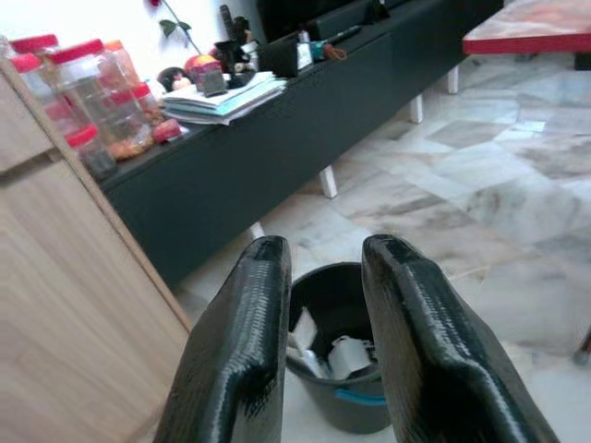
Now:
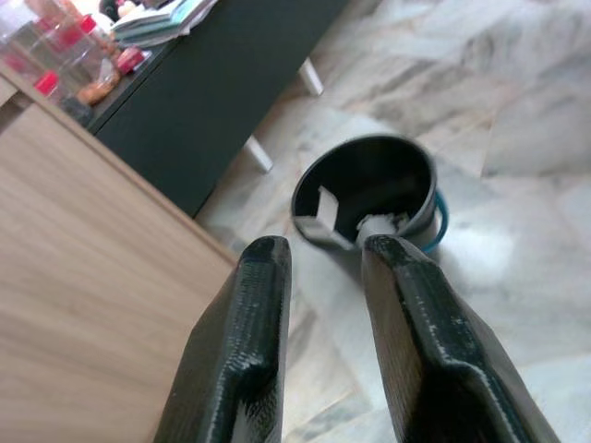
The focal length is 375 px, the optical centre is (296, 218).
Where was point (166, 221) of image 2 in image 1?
[147, 291]
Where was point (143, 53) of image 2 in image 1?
[181, 129]
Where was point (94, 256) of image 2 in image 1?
[64, 310]
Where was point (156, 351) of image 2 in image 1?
[88, 423]
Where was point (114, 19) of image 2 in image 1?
[168, 89]
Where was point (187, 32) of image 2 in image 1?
[227, 123]
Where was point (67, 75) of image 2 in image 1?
[108, 129]
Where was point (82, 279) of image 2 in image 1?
[42, 330]
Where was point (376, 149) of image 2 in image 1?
hidden
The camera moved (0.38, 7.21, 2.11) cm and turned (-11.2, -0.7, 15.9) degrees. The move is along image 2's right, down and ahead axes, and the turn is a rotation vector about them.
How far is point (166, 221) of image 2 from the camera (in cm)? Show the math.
Match in image 1: (147, 291)
Lens distortion: small
With the camera's turn undone = (147, 291) rotated by (11.2, 0.7, -15.9) degrees = (171, 253)
Parallax in y = 253 - 221 = 32 px
Pixels from centre = 253 - 218 = 35 px
Depth = (focal length * move down - pixels from centre * move ahead) / parallax = (375 * 7.21 - 35 * 2.11) / 32 = (2703.75 - 73.85) / 32 = 2629.9 / 32 = 82.2 cm
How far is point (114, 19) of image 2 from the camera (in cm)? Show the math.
Match in image 1: (168, 89)
Lens distortion: small
With the camera's turn undone = (168, 89) rotated by (11.2, 0.7, -15.9) degrees = (119, 46)
Parallax in y = 46 - 19 = 27 px
Pixels from centre = 46 - 218 = -172 px
Depth = (focal length * move down - pixels from centre * move ahead) / parallax = (375 * 7.21 - (-172) * 2.11) / 27 = (2703.75 - (-362.92)) / 27 = 3066.67 / 27 = 113.6 cm
